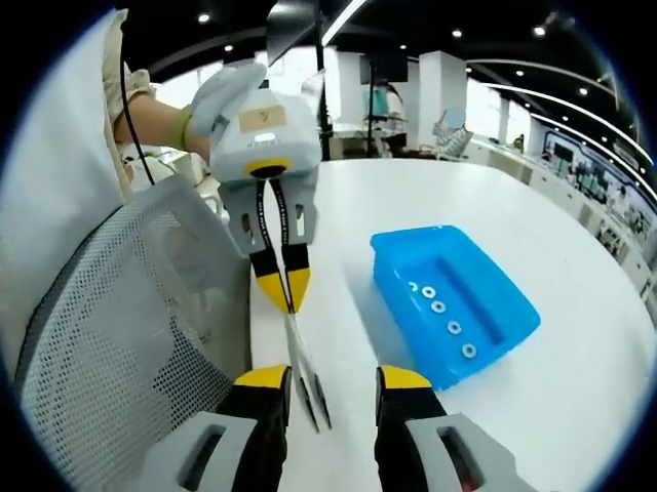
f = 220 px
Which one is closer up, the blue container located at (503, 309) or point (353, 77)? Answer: The blue container located at (503, 309).
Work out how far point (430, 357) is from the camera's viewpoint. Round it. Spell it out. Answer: Fourteen centimetres.
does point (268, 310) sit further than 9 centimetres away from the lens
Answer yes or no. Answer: Yes.
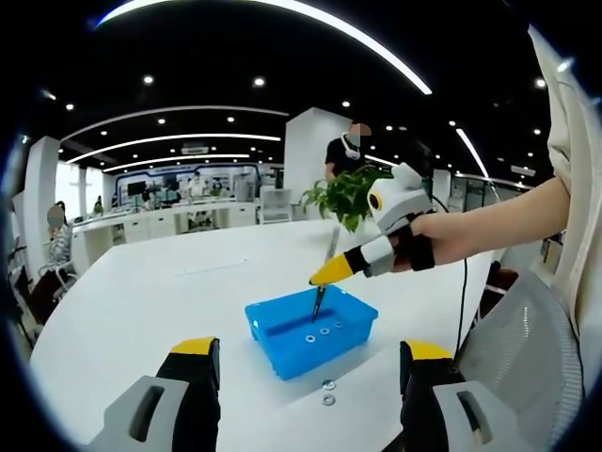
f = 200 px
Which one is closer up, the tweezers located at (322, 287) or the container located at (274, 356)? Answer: The container.
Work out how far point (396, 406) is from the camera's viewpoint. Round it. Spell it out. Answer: Sixteen centimetres.
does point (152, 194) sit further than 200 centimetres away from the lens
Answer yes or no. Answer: Yes.
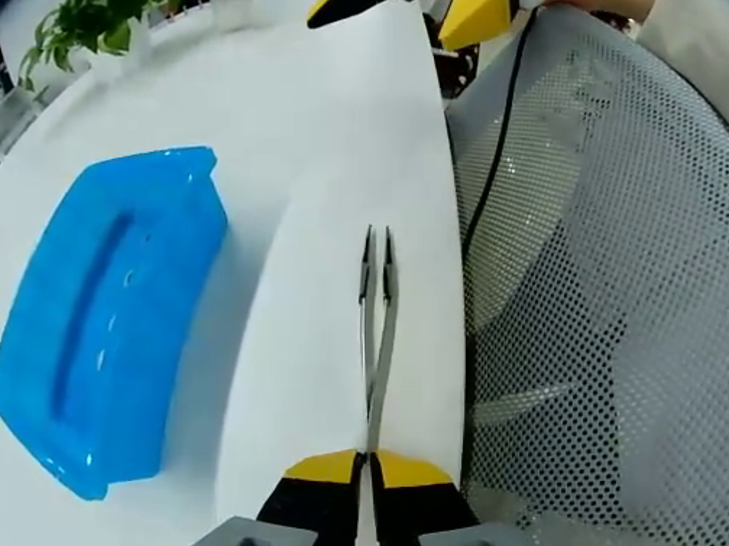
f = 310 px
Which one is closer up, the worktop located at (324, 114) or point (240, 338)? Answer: Point (240, 338).
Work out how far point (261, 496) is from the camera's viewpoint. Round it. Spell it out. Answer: Ten centimetres.
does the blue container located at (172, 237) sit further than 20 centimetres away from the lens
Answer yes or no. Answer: No.
